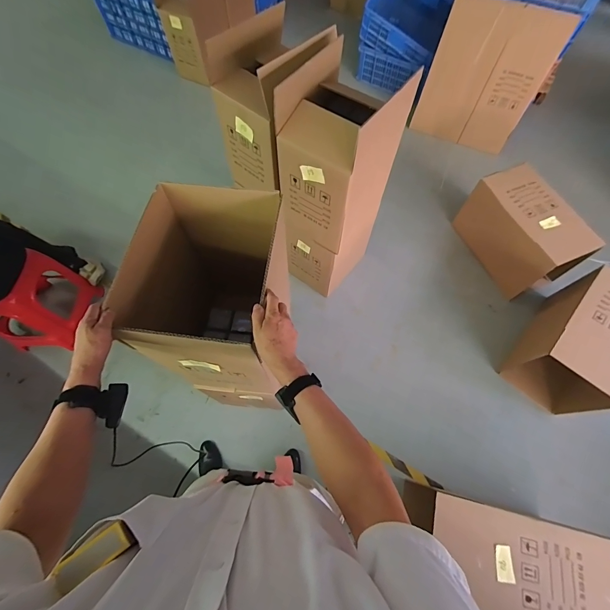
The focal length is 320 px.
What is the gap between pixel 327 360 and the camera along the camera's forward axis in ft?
5.496

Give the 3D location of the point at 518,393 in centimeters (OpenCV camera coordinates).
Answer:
(102.6, 42.5, 152.5)

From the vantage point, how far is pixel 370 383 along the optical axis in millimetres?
1669

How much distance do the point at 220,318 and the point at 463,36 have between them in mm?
2392

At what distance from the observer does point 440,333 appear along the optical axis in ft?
5.470

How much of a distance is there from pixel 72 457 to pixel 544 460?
1796 mm

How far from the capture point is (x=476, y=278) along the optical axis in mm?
1784

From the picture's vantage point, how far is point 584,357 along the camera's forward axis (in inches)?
48.97

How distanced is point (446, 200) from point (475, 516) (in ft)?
5.660

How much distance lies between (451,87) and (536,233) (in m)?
1.359

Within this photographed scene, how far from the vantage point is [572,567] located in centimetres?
98.1

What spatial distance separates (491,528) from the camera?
1010 mm

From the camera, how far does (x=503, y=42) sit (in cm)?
196.8

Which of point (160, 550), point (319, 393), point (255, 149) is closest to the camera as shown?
point (160, 550)

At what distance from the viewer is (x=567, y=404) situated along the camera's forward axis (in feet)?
4.747

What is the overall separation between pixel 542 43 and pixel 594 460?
2.352 metres

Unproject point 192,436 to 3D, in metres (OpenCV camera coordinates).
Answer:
(-0.531, 0.621, 1.497)

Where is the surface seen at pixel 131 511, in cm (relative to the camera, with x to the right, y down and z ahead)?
(-16.8, 20.0, 30.7)

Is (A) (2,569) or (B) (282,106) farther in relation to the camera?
(B) (282,106)

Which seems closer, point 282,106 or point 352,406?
point 282,106

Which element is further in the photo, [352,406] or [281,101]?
[352,406]

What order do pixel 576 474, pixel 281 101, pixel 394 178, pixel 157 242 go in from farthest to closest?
1. pixel 394 178
2. pixel 576 474
3. pixel 281 101
4. pixel 157 242

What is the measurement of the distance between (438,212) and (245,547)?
2.107m
